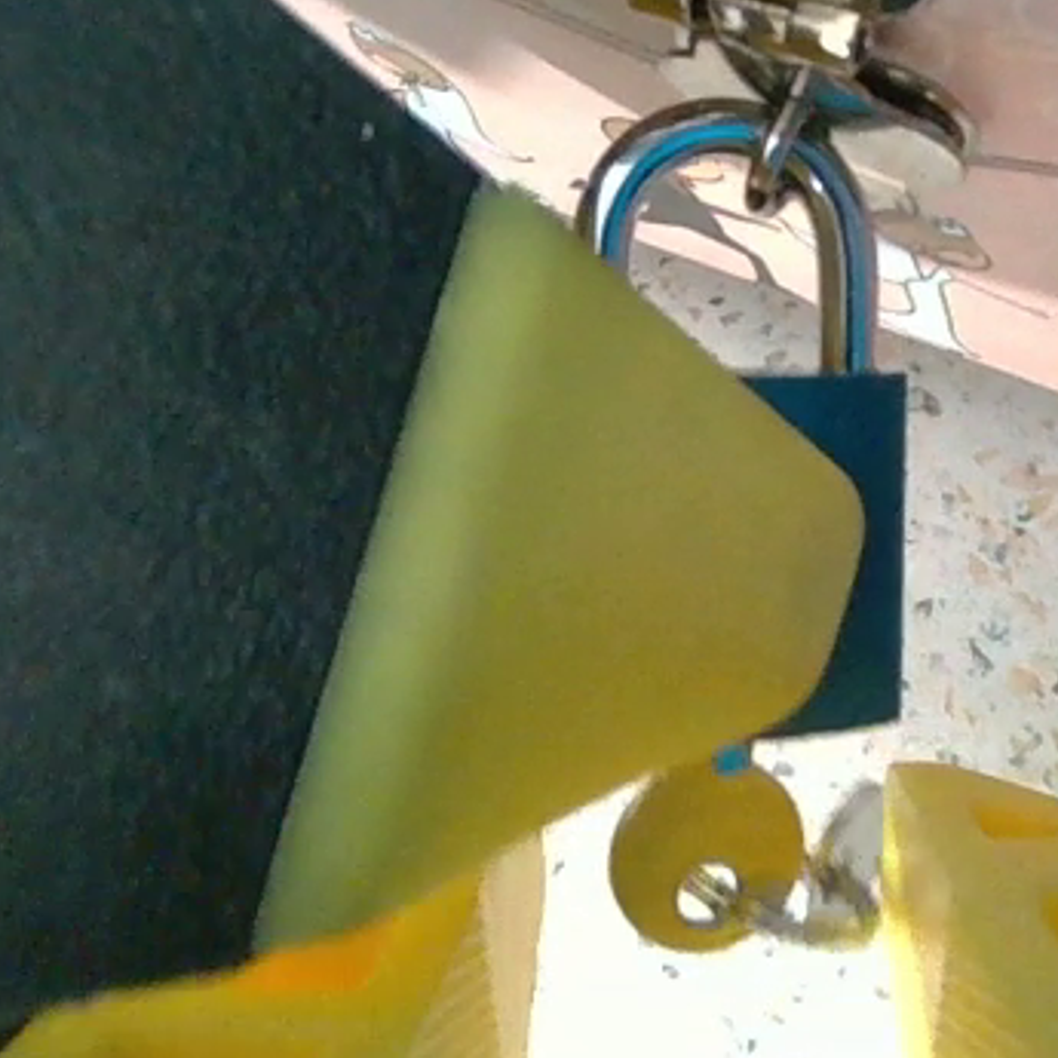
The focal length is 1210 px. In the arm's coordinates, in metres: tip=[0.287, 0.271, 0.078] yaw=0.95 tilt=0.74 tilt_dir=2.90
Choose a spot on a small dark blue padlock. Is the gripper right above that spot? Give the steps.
Small dark blue padlock: at (847, 409)
Going straight down, the gripper lands at: (875, 751)
Gap right in the picture ≈ 0.014 m (measured parallel to the ground, though from here the point appears left of the landing spot)
Gap up in the picture ≈ 0.030 m
Picture right, in the arm's axes = (cos(yaw), sin(yaw)) = (cos(0.95), sin(0.95)) = (0.582, 0.813)
Picture up, in the arm's axes = (-sin(yaw), cos(yaw)) = (-0.813, 0.582)
Move = gap right × picture right + gap up × picture up = 0.014 × (0.582, 0.813) + 0.030 × (-0.813, 0.582) = (-0.016, 0.029) m
Goal = tip + move = (0.287, 0.271) + (-0.016, 0.029) = (0.271, 0.300) m
Length of the move = √((-0.016)² + 0.029²) = 0.033 m
Lined up (within 0.02 m)? 0.033 ≥ 0.02, so no
